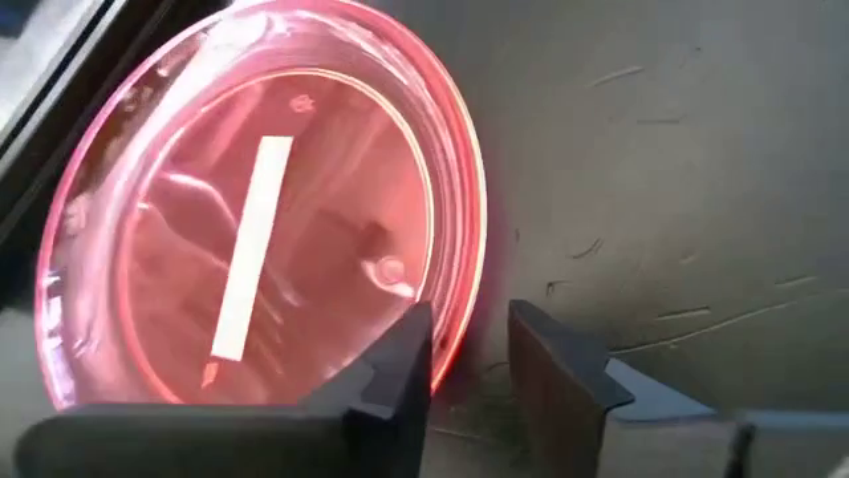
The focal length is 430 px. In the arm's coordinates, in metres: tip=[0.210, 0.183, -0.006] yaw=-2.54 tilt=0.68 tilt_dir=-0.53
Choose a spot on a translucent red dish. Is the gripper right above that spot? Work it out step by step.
Translucent red dish: pixel (284, 128)
Going straight down, the gripper lands at: (472, 319)
Error right in the image ≈ -0.064 m
Error up in the image ≈ 0.067 m
Image right, in the arm's axes = (cos(yaw), sin(yaw)) = (cos(-2.54), sin(-2.54)) = (-0.824, -0.566)
Image up, in the arm's axes = (-sin(yaw), cos(yaw)) = (0.566, -0.824)
Move = error right * image right + error up * image up = -0.064 * (-0.824, -0.566) + 0.067 * (0.566, -0.824) = (0.091, -0.019) m
Goal = tip + move = (0.210, 0.183) + (0.091, -0.019) = (0.301, 0.164) m
Distance to move = sqrt(0.091^2 + (-0.019)^2) = 0.093 m
Lined up (within 0.02 m)? 0.093 >= 0.02, so no
